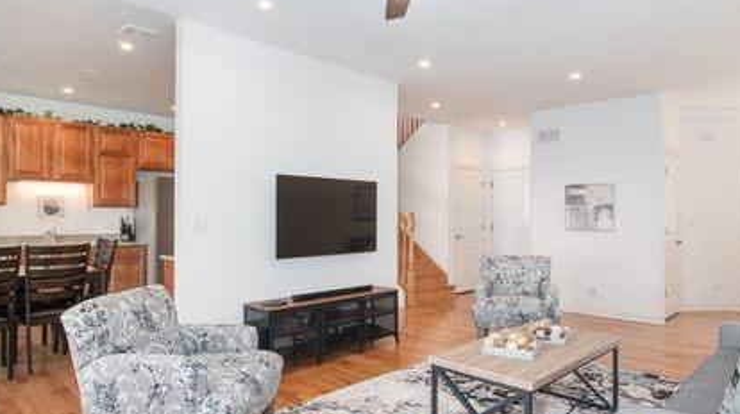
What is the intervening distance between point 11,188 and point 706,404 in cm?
713

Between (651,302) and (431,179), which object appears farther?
(431,179)

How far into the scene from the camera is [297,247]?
4.54m

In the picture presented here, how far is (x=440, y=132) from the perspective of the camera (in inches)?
318

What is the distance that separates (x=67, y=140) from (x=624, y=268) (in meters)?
7.19

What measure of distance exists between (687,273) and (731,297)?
0.65m

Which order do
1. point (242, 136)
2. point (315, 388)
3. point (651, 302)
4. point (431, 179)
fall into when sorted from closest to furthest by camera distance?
point (315, 388)
point (242, 136)
point (651, 302)
point (431, 179)

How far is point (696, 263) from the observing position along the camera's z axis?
6.71 meters

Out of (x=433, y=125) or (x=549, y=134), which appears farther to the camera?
(x=433, y=125)

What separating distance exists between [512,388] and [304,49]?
11.4 ft

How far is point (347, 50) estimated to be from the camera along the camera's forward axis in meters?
4.61

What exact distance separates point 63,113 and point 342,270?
436 centimetres

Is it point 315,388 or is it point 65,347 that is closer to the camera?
point 315,388

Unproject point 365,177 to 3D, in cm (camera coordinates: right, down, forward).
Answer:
(-5, -31, 530)

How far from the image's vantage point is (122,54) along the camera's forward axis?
4657mm

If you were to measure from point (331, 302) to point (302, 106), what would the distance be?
1.89 m

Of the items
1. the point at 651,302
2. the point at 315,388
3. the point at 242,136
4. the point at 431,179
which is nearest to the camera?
the point at 315,388

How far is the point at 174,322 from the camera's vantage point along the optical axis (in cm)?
271

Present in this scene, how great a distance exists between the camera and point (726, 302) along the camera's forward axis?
6630 mm

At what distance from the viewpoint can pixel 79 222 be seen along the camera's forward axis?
21.5 ft

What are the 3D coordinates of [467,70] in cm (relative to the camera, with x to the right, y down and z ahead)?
(101, -141, 516)

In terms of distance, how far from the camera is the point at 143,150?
269 inches

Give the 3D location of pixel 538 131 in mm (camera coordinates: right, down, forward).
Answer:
(2411, -1074, 7043)
